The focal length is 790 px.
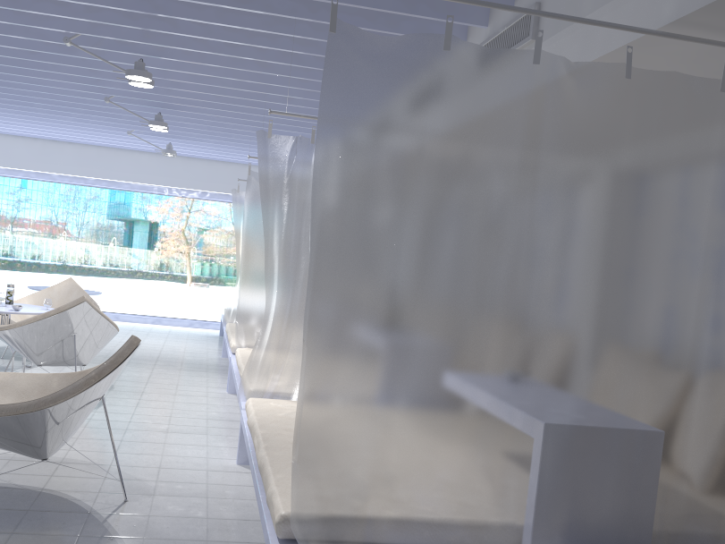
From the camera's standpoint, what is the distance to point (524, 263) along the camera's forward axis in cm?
239

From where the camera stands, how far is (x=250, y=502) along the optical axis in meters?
3.74

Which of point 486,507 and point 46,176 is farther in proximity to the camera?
point 46,176

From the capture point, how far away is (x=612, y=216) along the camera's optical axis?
2.41m

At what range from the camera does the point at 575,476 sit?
2427mm

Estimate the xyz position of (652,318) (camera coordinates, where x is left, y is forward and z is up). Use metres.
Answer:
(-0.90, 2.48, -0.14)

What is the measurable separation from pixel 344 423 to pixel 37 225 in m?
11.6

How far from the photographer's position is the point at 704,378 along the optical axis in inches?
98.8

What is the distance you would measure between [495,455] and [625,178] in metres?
0.93

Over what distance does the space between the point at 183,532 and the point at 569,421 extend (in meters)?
1.72

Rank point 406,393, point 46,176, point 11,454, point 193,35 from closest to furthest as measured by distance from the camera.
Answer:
point 406,393 < point 11,454 < point 193,35 < point 46,176

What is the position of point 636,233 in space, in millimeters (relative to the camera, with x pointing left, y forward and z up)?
(-844, 2462, 116)

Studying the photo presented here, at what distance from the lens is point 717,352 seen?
2500 mm

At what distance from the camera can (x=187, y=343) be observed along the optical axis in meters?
9.68

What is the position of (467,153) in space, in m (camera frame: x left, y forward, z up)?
(-0.31, 2.36, 0.35)

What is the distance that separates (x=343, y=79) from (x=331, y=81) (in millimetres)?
36

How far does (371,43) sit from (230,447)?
122 inches

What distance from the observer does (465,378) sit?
7.70 feet

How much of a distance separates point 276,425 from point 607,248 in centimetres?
185

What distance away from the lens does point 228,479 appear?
161 inches

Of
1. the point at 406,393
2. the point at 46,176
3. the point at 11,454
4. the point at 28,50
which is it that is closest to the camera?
the point at 406,393

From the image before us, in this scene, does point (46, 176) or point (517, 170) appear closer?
point (517, 170)

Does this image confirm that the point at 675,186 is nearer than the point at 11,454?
Yes
